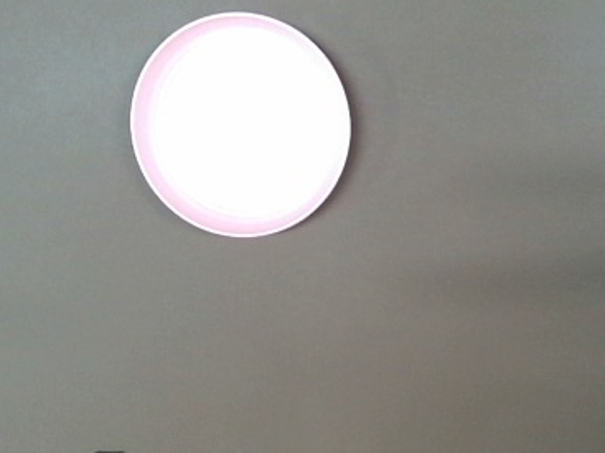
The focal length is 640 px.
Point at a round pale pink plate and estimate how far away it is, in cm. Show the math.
Pixel: (243, 126)
Edge pixels: (240, 14), (240, 238)
Span in pixels = 238 − 14 = 224 px
Real span ≈ 19.9 cm
Distance = focal length × real span / span in pixels = 640 × 19.9 / 224 = 56.9 cm
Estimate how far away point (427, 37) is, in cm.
57.2
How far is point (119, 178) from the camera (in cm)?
60.7
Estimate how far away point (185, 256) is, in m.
0.622
